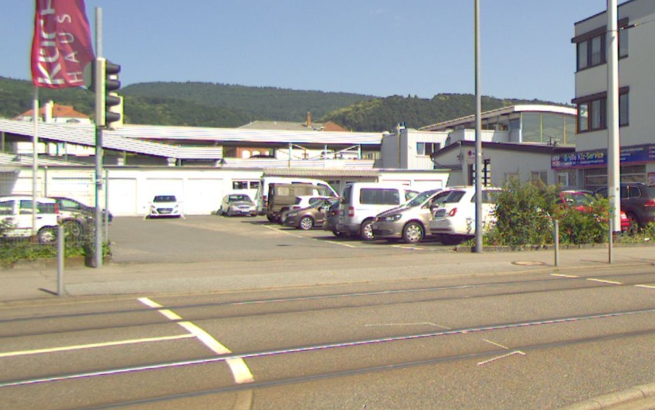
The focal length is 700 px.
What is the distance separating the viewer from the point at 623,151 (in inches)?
1332

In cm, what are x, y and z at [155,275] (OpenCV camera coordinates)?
(-267, 107, 1191)

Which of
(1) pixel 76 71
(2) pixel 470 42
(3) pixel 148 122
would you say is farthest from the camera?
(3) pixel 148 122

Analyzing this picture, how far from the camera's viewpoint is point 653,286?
383 inches

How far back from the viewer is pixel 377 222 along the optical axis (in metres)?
20.3

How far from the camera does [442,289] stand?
32.8 feet

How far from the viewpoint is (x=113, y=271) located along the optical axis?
12.3 m

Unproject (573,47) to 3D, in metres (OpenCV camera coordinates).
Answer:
(14.21, -8.80, 38.48)

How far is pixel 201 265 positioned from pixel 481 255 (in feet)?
18.3

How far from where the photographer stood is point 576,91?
38260 millimetres

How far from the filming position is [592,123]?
36.8 meters

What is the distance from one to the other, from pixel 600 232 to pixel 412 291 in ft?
32.2

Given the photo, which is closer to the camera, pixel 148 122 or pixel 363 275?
pixel 363 275

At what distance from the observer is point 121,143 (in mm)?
71936

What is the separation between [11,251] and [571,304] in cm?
941

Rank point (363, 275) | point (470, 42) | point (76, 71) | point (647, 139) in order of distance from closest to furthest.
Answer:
point (363, 275), point (76, 71), point (470, 42), point (647, 139)

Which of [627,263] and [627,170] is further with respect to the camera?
[627,170]

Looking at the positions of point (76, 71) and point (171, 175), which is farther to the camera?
point (171, 175)

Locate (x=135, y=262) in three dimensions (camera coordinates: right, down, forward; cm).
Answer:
(-332, 96, 1325)

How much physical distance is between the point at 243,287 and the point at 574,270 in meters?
5.83

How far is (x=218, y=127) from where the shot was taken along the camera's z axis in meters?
78.5

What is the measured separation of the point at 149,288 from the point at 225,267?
1.93 m

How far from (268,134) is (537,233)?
6432 cm
